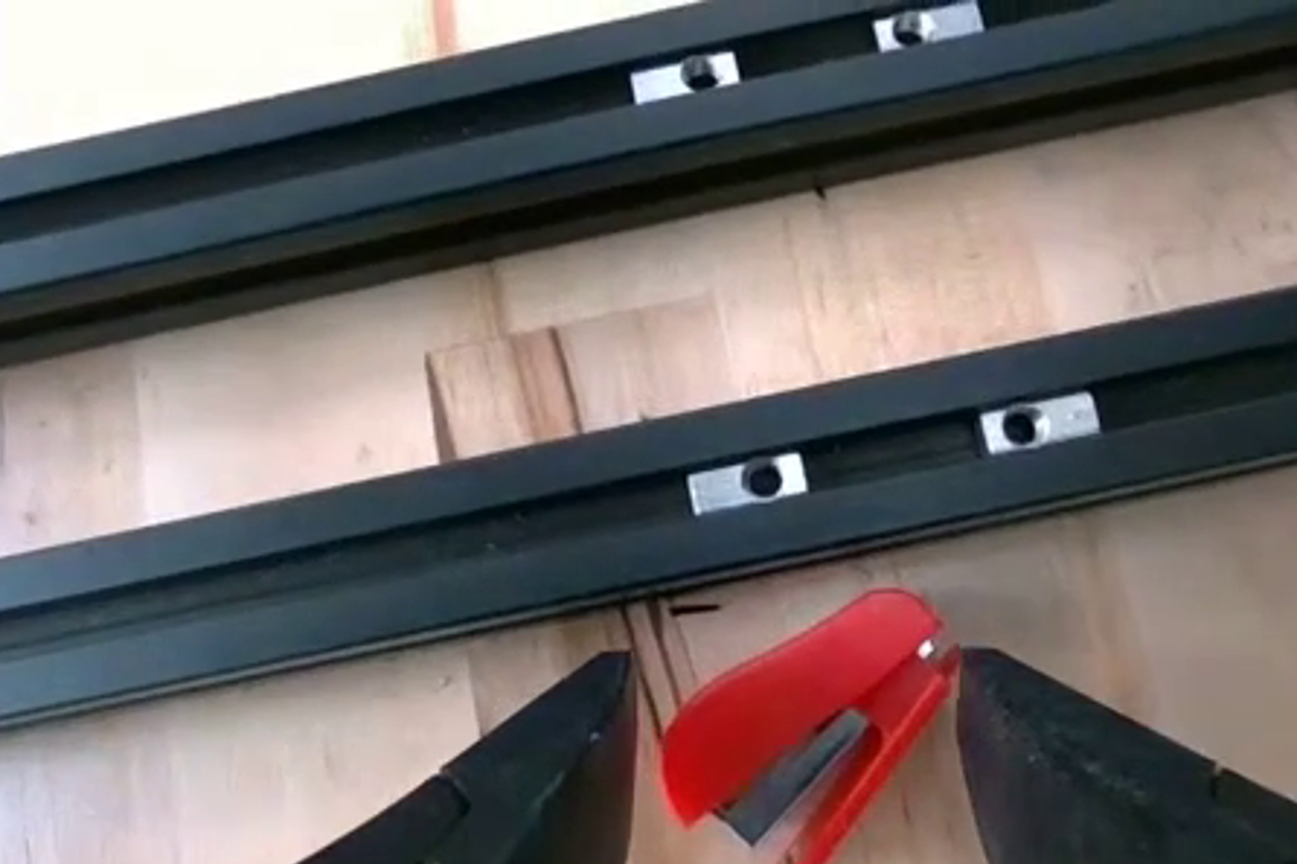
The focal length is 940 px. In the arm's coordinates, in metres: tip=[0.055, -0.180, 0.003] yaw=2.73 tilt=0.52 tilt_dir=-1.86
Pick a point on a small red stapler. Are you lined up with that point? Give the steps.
Small red stapler: pixel (809, 740)
Spot straight below the gripper: (812, 683)
Gap right in the image ≈ 0.000 m
Gap up in the image ≈ -0.007 m
Image right, in the arm's axes = (cos(yaw), sin(yaw)) = (cos(2.73), sin(2.73)) = (-0.916, 0.400)
Image up, in the arm's axes = (-sin(yaw), cos(yaw)) = (-0.400, -0.916)
Move = gap right × image right + gap up × image up = 0.000 × (-0.916, 0.400) + (-0.007) × (-0.400, -0.916) = (0.003, 0.006) m
Goal = tip + move = (0.055, -0.180) + (0.003, 0.006) = (0.058, -0.174) m
Distance to move = √(0.003² + 0.006²) = 0.007 m
Lined up (within 0.02 m)? 0.007 < 0.02, so yes
